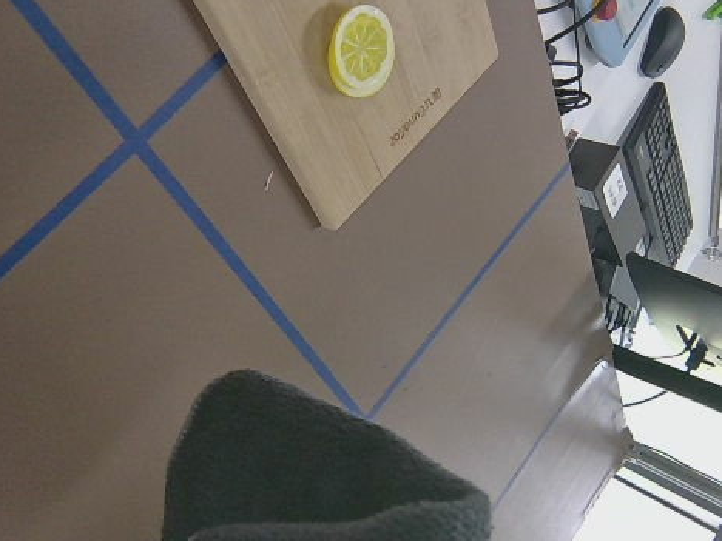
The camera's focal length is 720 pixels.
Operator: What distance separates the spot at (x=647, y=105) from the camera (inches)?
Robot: 45.8 inches.
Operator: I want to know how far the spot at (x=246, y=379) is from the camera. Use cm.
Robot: The camera is 21.6 centimetres from the spot at (x=246, y=379).
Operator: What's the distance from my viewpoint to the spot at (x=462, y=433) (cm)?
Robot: Depth: 89.5 centimetres.
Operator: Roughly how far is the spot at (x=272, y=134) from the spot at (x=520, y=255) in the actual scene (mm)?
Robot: Roughly 422 millimetres.
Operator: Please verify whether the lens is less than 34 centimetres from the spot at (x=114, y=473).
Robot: No.
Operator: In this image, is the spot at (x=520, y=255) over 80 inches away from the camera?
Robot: No.
